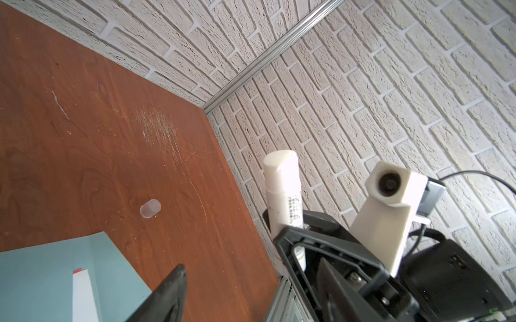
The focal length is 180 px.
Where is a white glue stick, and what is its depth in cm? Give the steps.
Position in the image: (280, 161)
Edge pixels: (279, 150), (286, 225)
Apparent span = √((286 - 279)² + (225 - 150)²) = 75 px
True span ≈ 4.9 cm
Depth = focal length · true span / apparent span = 180 · 4.9 / 75 = 11.8 cm
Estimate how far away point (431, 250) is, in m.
0.185
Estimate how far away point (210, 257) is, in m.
0.418
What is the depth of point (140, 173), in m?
0.367
